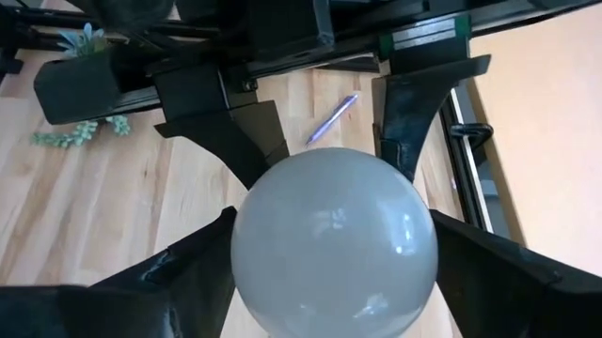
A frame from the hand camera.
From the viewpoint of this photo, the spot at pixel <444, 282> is 9 centimeters away.
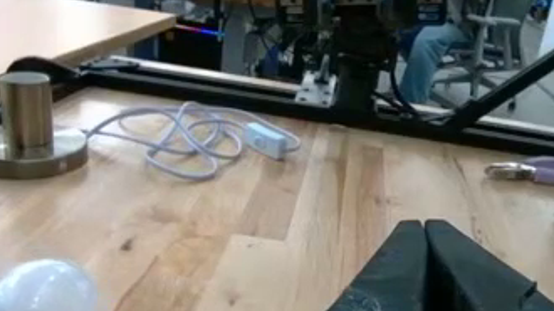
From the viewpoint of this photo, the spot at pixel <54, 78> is 76 centimeters away.
